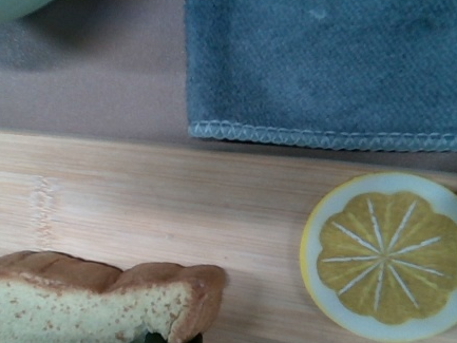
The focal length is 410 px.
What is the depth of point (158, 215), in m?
0.16
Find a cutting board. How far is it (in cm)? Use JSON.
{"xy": [122, 204], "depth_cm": 16.3}
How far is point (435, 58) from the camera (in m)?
0.13
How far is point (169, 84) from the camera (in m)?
0.16
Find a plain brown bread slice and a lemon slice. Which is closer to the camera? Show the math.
Plain brown bread slice: pixel (13, 327), depth ≈ 16.6 cm
Lemon slice: pixel (395, 251), depth ≈ 13.4 cm
Depths: 13.4 < 16.6
Answer: lemon slice
